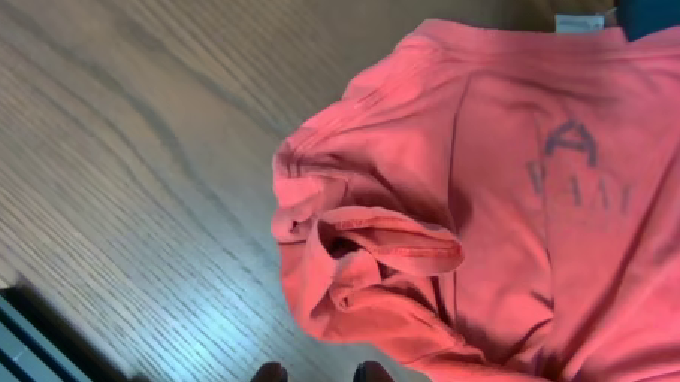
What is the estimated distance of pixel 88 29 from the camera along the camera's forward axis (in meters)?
0.344

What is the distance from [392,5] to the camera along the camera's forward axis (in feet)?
1.130

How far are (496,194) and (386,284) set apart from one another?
0.093 meters

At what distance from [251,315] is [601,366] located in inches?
8.97

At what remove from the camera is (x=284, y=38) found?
34.3 centimetres

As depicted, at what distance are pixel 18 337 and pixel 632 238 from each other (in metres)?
0.409

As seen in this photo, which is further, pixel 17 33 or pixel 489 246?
pixel 17 33

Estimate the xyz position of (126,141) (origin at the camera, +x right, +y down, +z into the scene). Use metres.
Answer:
(-0.151, -0.035, 0.337)

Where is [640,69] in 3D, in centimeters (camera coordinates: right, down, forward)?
(20.1, -8.1, 33.5)

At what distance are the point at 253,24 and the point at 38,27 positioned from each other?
15.7 cm

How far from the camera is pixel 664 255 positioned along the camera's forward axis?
1.024ft

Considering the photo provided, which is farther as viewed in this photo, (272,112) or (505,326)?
(272,112)

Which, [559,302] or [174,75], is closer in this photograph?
[559,302]

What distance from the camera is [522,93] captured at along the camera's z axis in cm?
32.4

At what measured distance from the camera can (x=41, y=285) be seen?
32.9cm

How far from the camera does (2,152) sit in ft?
1.106

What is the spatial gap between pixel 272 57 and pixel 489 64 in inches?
5.74

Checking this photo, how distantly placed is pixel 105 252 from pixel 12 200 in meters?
0.078

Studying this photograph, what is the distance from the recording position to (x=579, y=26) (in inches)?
13.43

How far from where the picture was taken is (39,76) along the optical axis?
13.45 inches

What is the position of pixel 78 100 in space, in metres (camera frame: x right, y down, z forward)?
(-0.186, -0.064, 0.340)
